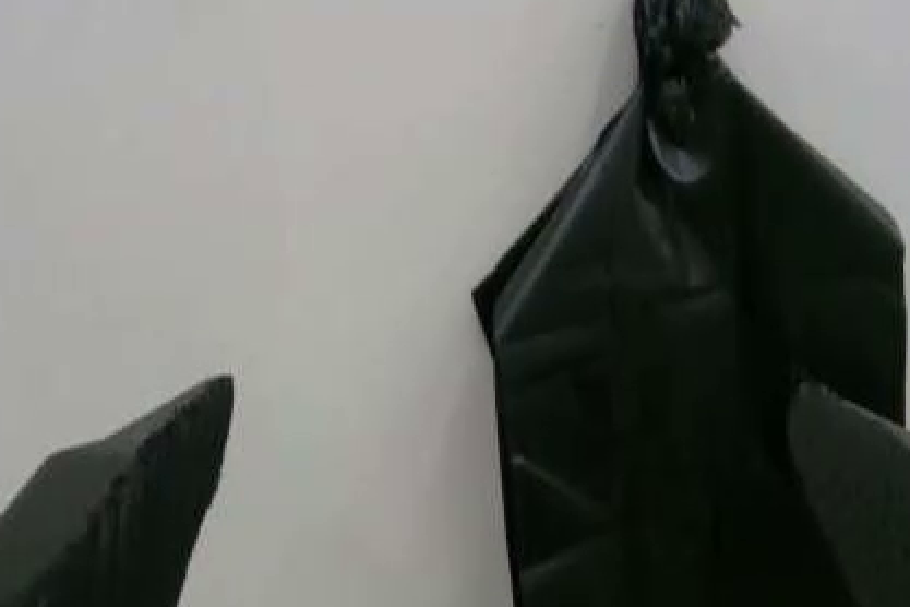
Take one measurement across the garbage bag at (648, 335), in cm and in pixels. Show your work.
Physical span ≈ 29.8 cm
Edge pixels: (495, 355), (902, 303)
Span in pixels = √((902 − 495)² + (355 − 303)²) = 410 px
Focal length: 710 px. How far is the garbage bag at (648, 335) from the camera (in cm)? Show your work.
Depth = focal length × physical span ÷ span in pixels = 710 × 29.8 ÷ 410 = 51.6 cm
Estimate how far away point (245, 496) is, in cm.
52.4
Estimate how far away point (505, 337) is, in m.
0.485
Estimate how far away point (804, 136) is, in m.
0.534
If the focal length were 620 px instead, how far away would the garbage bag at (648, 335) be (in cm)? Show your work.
Depth = focal length × physical span ÷ span in pixels = 620 × 29.8 ÷ 410 = 45.1 cm
